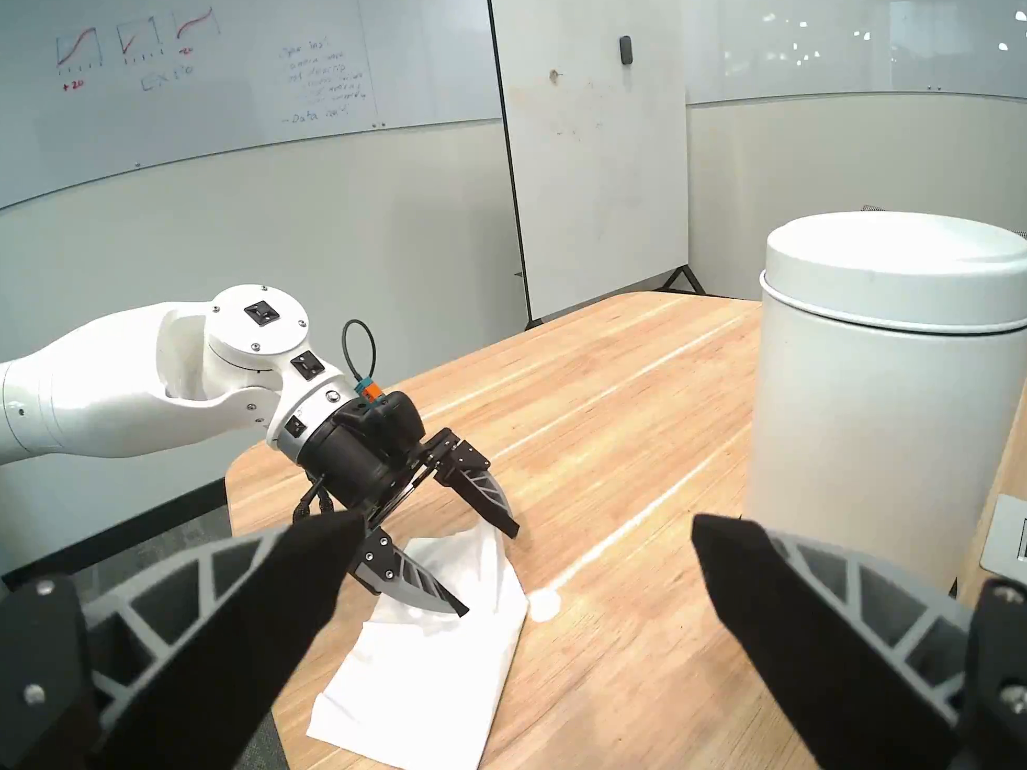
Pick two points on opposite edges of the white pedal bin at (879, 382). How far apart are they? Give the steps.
Actual size ~ 15.5 cm
Edge pixels: (759, 358), (1013, 420)
Apparent size = sqrt((1013 - 759)**2 + (420 - 358)**2) = 261 px
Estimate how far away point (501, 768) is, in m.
0.285
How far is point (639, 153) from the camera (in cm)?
248.1
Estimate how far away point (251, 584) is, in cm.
7.2
